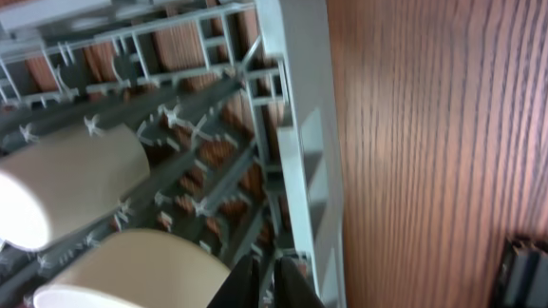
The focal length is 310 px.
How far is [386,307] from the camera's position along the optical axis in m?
0.280

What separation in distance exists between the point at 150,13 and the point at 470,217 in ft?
0.883

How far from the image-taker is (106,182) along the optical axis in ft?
0.668

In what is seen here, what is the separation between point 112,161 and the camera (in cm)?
20.9

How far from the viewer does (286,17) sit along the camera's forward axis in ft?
0.463

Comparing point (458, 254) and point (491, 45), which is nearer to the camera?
point (491, 45)

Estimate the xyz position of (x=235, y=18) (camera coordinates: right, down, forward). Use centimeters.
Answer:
(-2.5, -8.6, 19.7)

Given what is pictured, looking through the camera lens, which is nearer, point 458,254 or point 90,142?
point 90,142

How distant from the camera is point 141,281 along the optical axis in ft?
0.464

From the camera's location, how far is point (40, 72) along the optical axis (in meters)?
0.268

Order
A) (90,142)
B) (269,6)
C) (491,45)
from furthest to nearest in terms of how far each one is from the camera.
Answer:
(90,142), (491,45), (269,6)

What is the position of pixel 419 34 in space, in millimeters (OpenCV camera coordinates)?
(86, -71, 186)

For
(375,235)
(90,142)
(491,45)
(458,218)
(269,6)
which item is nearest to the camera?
(269,6)

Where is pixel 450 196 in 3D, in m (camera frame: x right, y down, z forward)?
(0.126, 0.030, 0.222)

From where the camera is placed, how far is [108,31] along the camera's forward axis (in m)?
0.218

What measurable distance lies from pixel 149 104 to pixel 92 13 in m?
0.069

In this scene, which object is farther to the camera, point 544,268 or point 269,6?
point 544,268

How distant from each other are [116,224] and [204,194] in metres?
0.195

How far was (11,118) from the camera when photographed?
21.5cm

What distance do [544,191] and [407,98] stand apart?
108 millimetres

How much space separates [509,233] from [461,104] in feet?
0.342

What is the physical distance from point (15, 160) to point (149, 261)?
105 mm

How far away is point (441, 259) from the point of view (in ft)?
0.801
